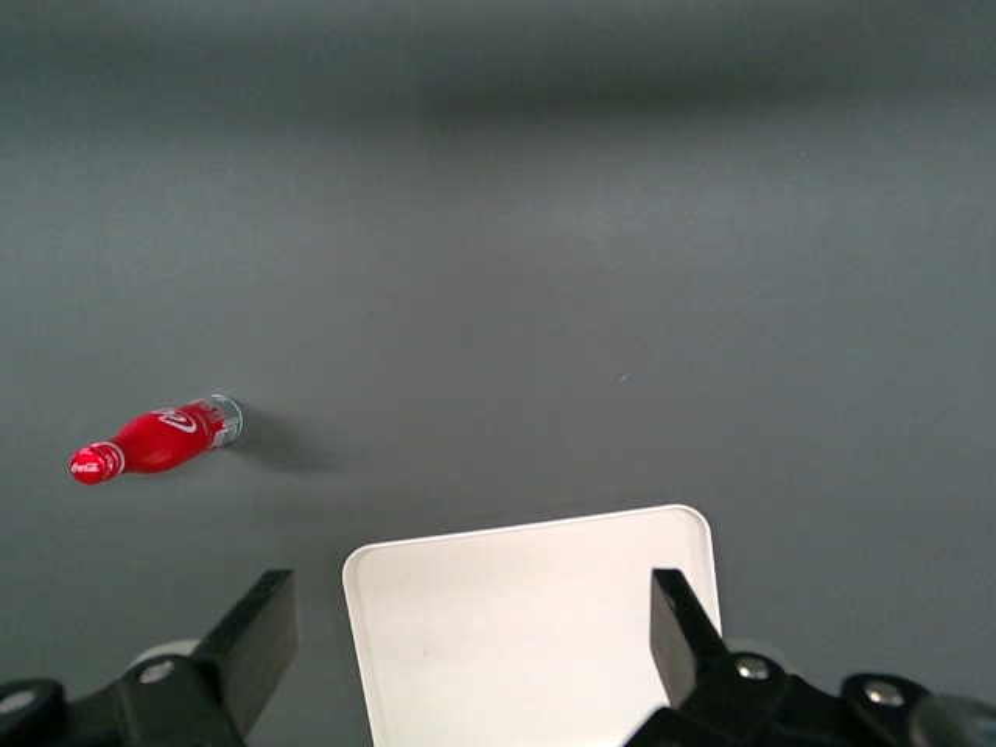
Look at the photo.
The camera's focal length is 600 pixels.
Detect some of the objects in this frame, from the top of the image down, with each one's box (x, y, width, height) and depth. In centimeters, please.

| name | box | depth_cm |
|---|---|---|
| red Coca-Cola bottle | [70, 394, 173, 92] | 49.6 |
| white tray | [344, 506, 375, 241] | 62.0 |

